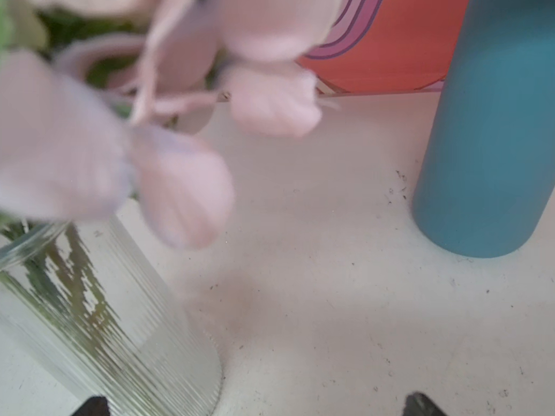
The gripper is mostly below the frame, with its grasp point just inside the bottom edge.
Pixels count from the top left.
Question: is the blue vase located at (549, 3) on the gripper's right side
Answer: yep

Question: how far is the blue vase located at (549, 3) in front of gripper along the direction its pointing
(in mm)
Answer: approx. 144 millimeters

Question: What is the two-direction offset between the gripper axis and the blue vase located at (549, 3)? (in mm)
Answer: right 153 millimeters, then up 93 millimeters

